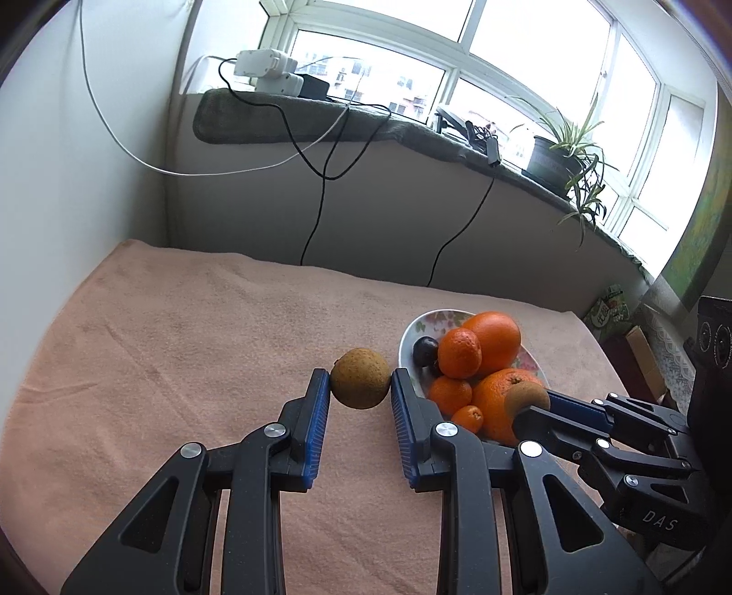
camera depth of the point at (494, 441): 7.6 inches
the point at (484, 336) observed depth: 9.3 inches
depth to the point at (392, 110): 39.3 inches
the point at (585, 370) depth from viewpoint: 13.6 inches
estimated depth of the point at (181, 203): 15.2 inches
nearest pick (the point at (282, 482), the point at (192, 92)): the point at (282, 482)
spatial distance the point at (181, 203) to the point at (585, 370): 28.9 inches
